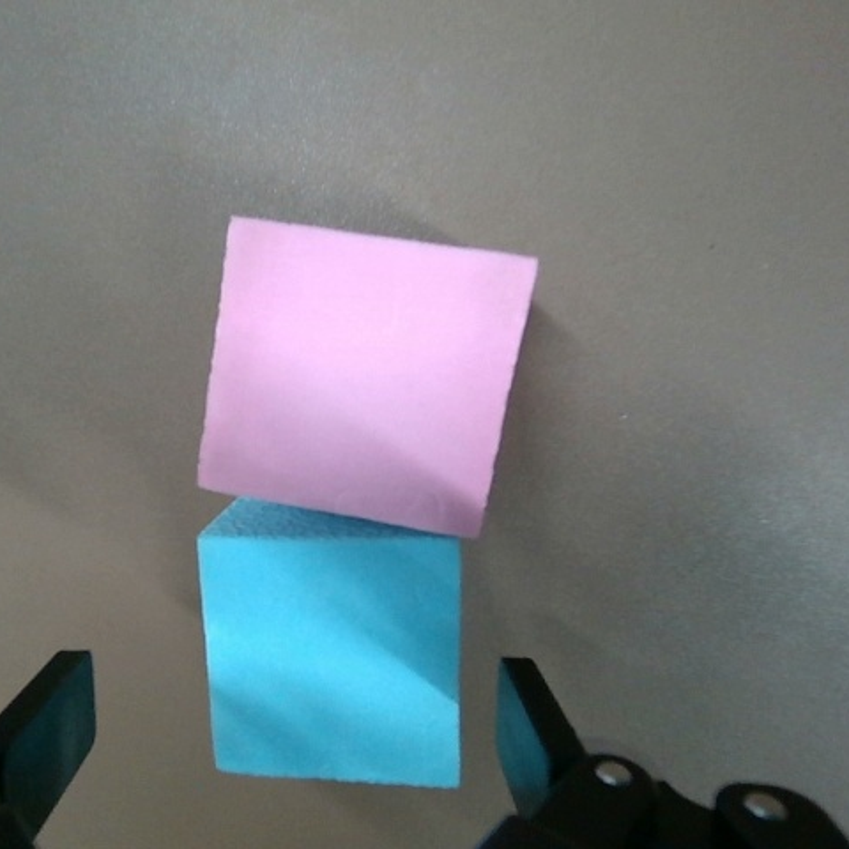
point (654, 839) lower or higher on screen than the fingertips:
lower
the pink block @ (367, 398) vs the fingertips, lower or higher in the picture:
higher
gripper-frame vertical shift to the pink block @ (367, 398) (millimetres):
up 71
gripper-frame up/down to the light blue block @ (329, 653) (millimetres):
up 12
